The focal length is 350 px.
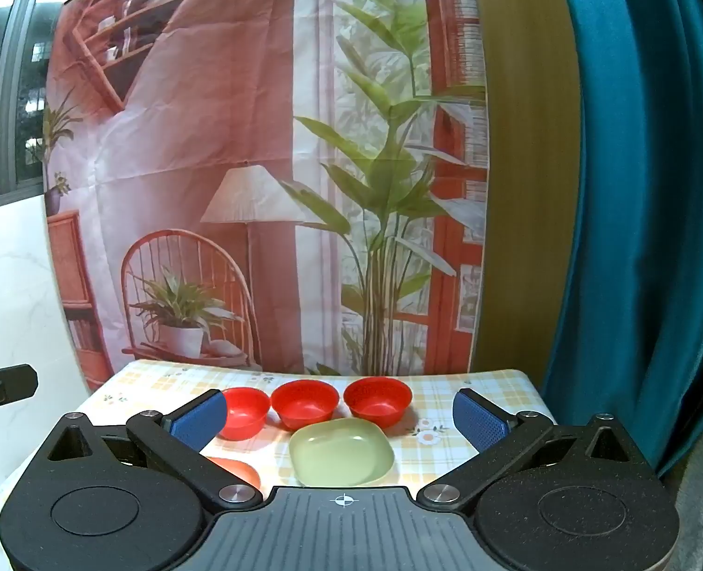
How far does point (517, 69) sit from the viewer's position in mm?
580

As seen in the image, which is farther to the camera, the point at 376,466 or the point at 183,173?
the point at 183,173

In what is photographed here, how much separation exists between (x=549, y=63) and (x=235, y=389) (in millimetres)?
951

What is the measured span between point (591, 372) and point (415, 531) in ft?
2.40

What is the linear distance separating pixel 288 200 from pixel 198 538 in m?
0.71

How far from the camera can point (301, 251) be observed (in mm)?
744

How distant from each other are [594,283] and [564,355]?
20.8 centimetres

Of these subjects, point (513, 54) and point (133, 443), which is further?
point (513, 54)

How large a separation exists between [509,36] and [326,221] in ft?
1.97

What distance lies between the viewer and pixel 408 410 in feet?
2.01

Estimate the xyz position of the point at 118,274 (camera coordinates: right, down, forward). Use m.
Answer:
(-0.658, -0.043, 0.824)

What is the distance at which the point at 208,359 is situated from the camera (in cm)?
86.5

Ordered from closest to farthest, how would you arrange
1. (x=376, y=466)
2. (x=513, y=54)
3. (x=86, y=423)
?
(x=86, y=423)
(x=376, y=466)
(x=513, y=54)

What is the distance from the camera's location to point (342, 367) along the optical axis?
0.82 meters

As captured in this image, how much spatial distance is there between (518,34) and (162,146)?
2.828 ft

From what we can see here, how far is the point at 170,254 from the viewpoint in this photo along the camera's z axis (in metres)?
0.78

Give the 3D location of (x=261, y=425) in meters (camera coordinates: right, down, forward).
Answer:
(-0.150, 0.232, 0.532)

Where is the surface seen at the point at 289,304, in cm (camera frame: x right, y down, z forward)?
(-14.3, 4.4, 78.9)

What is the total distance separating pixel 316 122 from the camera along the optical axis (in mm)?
658

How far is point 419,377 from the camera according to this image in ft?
2.40

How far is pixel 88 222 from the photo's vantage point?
0.79 meters

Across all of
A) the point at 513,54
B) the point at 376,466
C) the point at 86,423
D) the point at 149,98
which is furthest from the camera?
the point at 149,98

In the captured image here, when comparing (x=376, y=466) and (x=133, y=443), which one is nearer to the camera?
(x=133, y=443)
